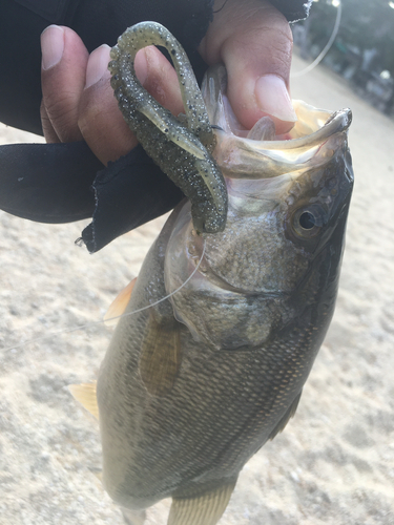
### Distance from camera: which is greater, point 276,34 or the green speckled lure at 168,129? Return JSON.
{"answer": "point 276,34"}

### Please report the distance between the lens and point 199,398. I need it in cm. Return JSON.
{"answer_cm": 28.4}

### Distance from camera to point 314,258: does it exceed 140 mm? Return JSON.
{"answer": true}

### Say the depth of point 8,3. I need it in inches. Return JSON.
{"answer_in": 10.5}

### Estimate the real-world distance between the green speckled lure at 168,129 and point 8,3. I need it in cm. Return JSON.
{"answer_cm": 11.1}

